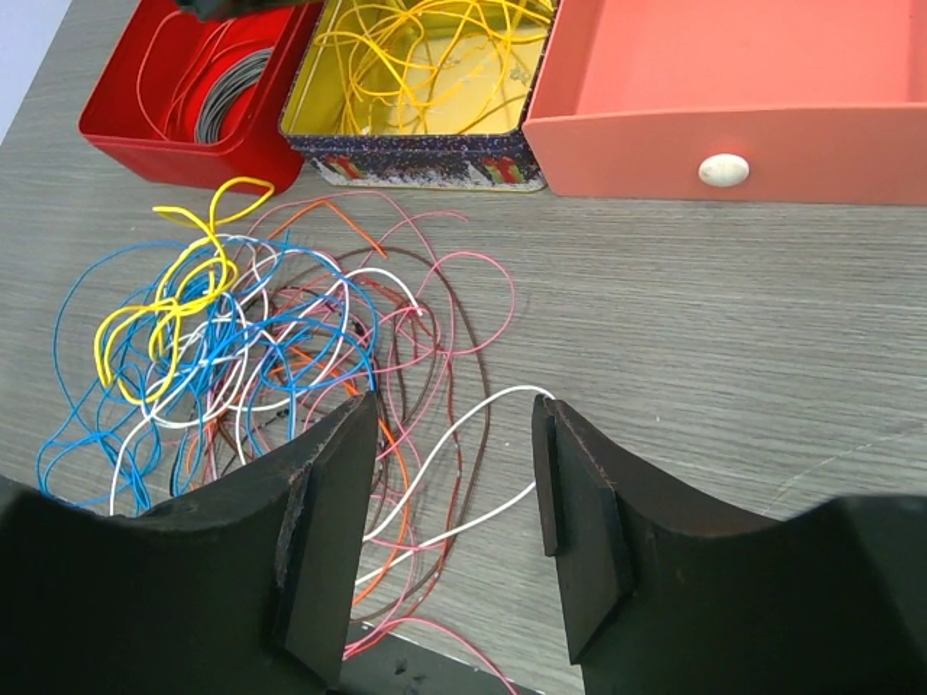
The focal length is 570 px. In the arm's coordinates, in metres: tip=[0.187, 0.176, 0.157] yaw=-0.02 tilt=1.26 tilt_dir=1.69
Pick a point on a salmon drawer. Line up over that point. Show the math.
Salmon drawer: at (811, 152)
Spot straight below the gripper: (576, 481)
Error right in the image ≈ 0.119 m
Error up in the image ≈ 0.128 m
Image right, in the arm's axes = (cos(yaw), sin(yaw)) = (cos(-0.02), sin(-0.02)) = (1.000, -0.020)
Image up, in the arm's axes = (-sin(yaw), cos(yaw)) = (0.020, 1.000)
Move = error right × image right + error up × image up = 0.119 × (1.000, -0.020) + 0.128 × (0.020, 1.000) = (0.122, 0.126) m
New position = tip + move = (0.187, 0.176) + (0.122, 0.126) = (0.309, 0.302) m
Distance to move = √(0.122² + 0.126²) = 0.175 m
Lined up before the move (within 0.02 m)? 0.175 ≥ 0.02, so no
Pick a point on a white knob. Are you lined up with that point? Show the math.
White knob: at (723, 173)
Spot straight below the gripper: (576, 481)
Error right in the image ≈ 0.084 m
Error up in the image ≈ 0.130 m
Image right, in the arm's axes = (cos(yaw), sin(yaw)) = (cos(-0.02), sin(-0.02)) = (1.000, -0.020)
Image up, in the arm's axes = (-sin(yaw), cos(yaw)) = (0.020, 1.000)
Move = error right × image right + error up × image up = 0.084 × (1.000, -0.020) + 0.130 × (0.020, 1.000) = (0.087, 0.128) m
New position = tip + move = (0.187, 0.176) + (0.087, 0.128) = (0.274, 0.304) m
Distance to move = √(0.087² + 0.128²) = 0.155 m
Lined up (within 0.02 m)? 0.155 ≥ 0.02, so no
